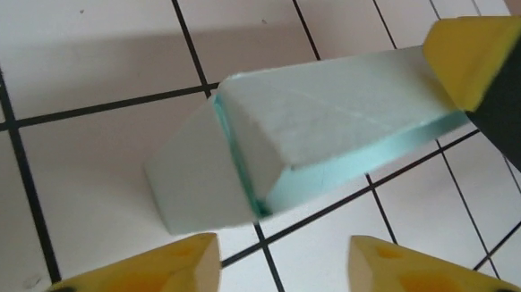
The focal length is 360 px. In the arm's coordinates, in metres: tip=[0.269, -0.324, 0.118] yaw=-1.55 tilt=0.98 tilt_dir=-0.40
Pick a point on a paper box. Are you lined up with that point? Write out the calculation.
Paper box: at (325, 130)
Going straight down, the gripper lands at: (169, 261)
Gap right in the picture: about 0.006 m
Gap up in the picture: about 0.031 m
Picture right, in the arm's axes = (cos(yaw), sin(yaw)) = (cos(-1.55), sin(-1.55)) = (0.021, -1.000)
Picture up, in the arm's axes = (-sin(yaw), cos(yaw)) = (1.000, 0.021)
Move = gap right * picture right + gap up * picture up = 0.006 * (0.021, -1.000) + 0.031 * (1.000, 0.021) = (0.031, -0.005) m
New position = tip + move = (0.269, -0.324) + (0.031, -0.005) = (0.300, -0.329) m
Length of the move = sqrt(0.031^2 + (-0.005)^2) = 0.031 m
Lined up (within 0.02 m)? 0.031 >= 0.02, so no
